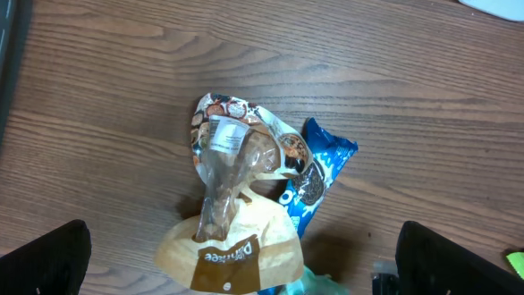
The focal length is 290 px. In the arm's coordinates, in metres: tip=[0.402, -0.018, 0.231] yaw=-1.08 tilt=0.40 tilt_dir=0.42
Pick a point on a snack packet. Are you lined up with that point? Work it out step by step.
Snack packet: pixel (229, 253)
Spot straight below the gripper: (231, 158)
Offset right in the picture ≈ -0.001 m
Offset up in the picture ≈ -0.096 m
Picture right, in the arm's axes = (cos(yaw), sin(yaw)) = (cos(-1.08), sin(-1.08)) = (0.471, -0.882)
Picture up, in the arm's axes = (-sin(yaw), cos(yaw)) = (0.882, 0.471)
Move = offset right · picture right + offset up · picture up = -0.001 · (0.471, -0.882) + (-0.096) · (0.882, 0.471) = (-0.085, -0.044) m
Target = tip + move = (0.402, -0.018) + (-0.085, -0.044) = (0.317, -0.062) m
Length of the move = √((-0.085)² + (-0.044)²) = 0.096 m
Lined up (within 0.02 m)? 0.096 ≥ 0.02, so no
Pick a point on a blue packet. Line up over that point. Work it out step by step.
Blue packet: pixel (333, 148)
Spot straight below the gripper: (231, 158)
Offset right in the picture ≈ 0.105 m
Offset up in the picture ≈ 0.010 m
Picture right, in the arm's axes = (cos(yaw), sin(yaw)) = (cos(-1.08), sin(-1.08)) = (0.471, -0.882)
Picture up, in the arm's axes = (-sin(yaw), cos(yaw)) = (0.882, 0.471)
Move = offset right · picture right + offset up · picture up = 0.105 · (0.471, -0.882) + 0.010 · (0.882, 0.471) = (0.058, -0.088) m
Target = tip + move = (0.402, -0.018) + (0.058, -0.088) = (0.460, -0.106) m
Length of the move = √(0.058² + (-0.088)²) = 0.105 m
Lined up before the move (within 0.02 m)? 0.105 ≥ 0.02, so no
